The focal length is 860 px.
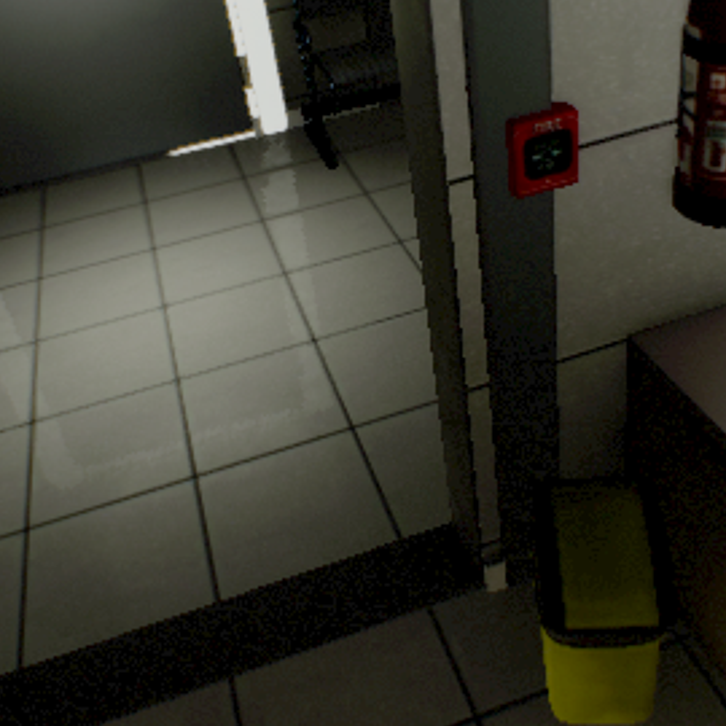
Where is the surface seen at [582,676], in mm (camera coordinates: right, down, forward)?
(443, 620, 1808)

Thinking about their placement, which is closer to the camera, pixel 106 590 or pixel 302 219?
pixel 106 590

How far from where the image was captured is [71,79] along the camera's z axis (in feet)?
13.9

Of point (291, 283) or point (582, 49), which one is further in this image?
point (291, 283)

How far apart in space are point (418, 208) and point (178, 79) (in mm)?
3083

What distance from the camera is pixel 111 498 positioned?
2.64m

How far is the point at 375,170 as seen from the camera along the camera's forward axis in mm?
4136

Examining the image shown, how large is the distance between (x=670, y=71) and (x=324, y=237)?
2.30 m

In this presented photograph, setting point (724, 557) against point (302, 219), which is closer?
point (724, 557)

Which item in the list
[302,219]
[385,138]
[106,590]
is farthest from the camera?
[385,138]

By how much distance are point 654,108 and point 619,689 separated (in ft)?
3.82

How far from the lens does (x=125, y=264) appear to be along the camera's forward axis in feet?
12.3

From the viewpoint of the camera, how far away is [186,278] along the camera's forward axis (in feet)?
11.8

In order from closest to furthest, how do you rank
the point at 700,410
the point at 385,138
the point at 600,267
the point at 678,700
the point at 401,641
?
the point at 700,410, the point at 600,267, the point at 678,700, the point at 401,641, the point at 385,138

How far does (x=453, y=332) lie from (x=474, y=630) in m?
0.79

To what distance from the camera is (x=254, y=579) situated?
2.34 metres

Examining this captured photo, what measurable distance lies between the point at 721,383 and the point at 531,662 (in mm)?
812

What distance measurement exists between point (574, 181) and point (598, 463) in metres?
0.80

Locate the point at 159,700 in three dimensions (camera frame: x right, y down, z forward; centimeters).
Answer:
(-47, 77, 210)

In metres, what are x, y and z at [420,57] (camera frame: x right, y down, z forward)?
(0.10, -0.53, 1.42)

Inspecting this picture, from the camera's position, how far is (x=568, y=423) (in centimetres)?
197

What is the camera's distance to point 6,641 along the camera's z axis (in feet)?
7.55

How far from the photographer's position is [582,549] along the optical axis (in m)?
1.67
